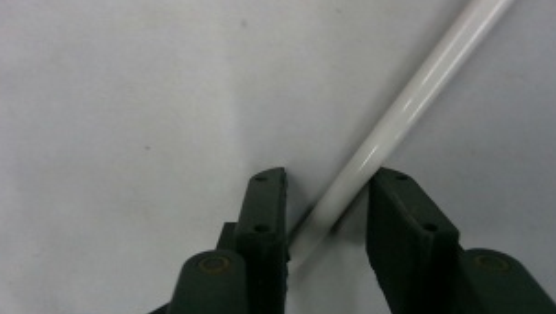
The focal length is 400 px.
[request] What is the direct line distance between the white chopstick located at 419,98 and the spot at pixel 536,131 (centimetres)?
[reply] about 3.3 cm
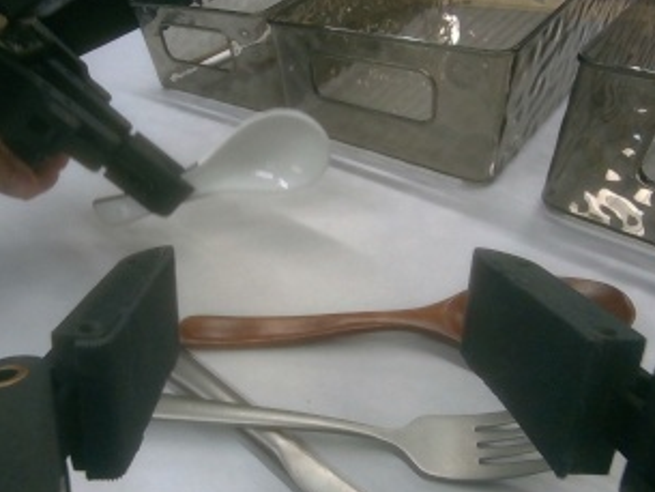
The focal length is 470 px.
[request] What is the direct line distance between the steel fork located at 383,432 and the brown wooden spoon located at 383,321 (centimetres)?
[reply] about 4.6 cm
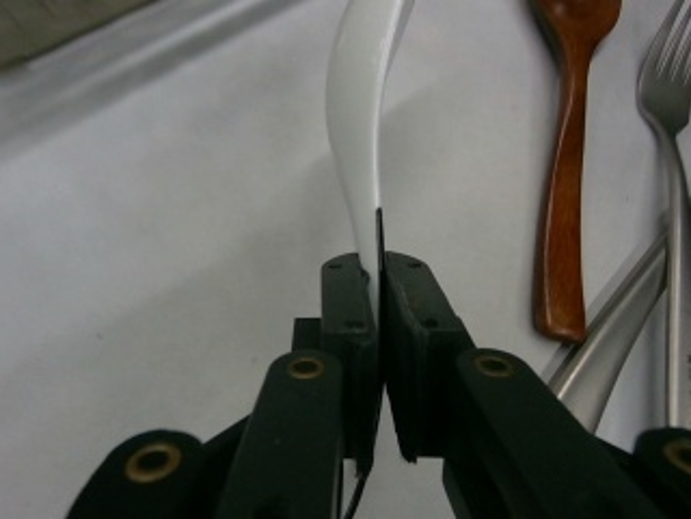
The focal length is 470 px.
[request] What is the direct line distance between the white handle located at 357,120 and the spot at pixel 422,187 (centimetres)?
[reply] about 6.4 cm
